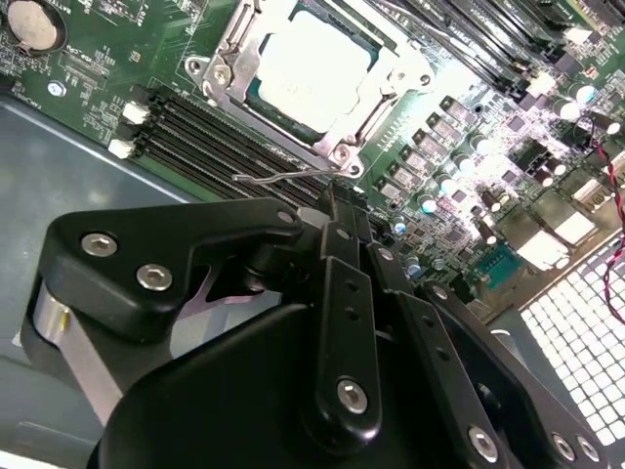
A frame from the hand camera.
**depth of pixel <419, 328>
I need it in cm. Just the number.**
8.8

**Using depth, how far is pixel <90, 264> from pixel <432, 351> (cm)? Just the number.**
6.9

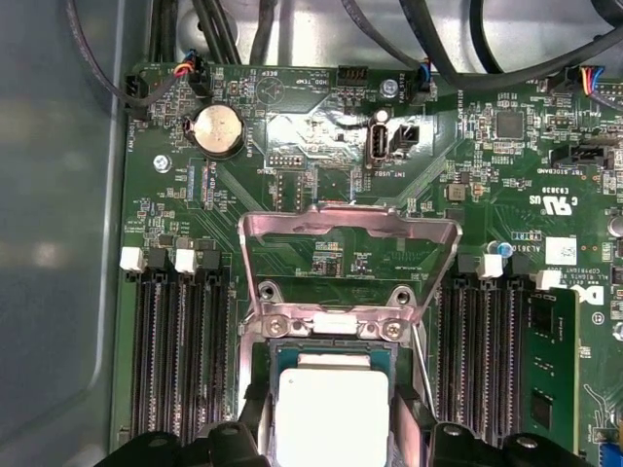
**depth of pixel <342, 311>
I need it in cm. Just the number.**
15.3

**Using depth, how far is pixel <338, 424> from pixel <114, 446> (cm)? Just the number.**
9.5

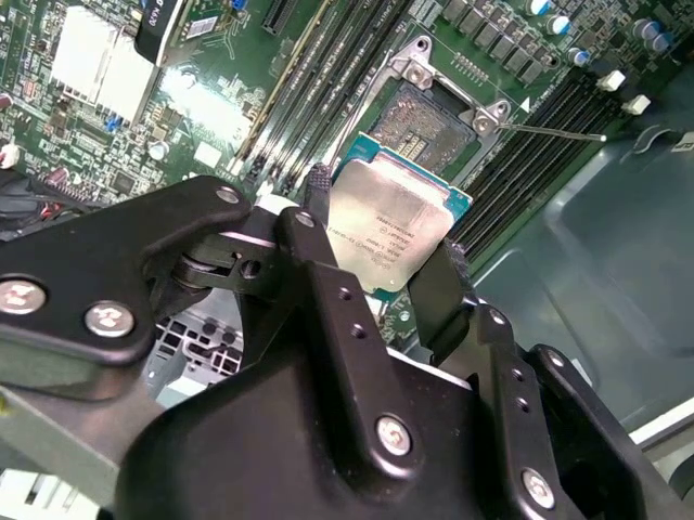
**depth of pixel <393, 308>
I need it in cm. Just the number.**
30.9

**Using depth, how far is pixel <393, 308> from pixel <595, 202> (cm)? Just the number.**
14.4

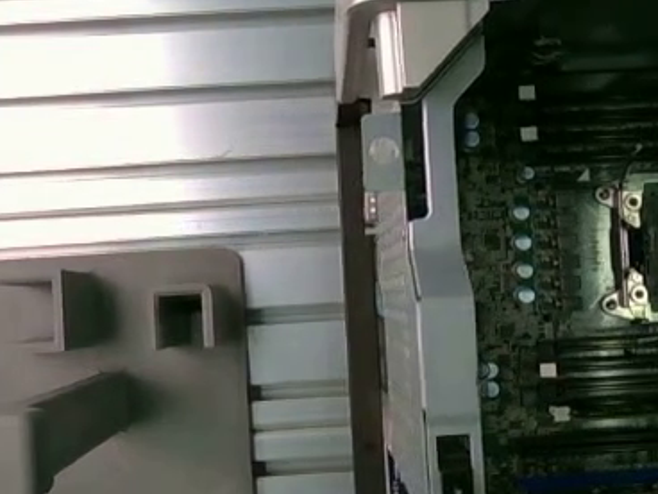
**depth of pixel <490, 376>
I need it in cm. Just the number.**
34.6

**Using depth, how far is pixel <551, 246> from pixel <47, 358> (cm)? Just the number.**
26.4

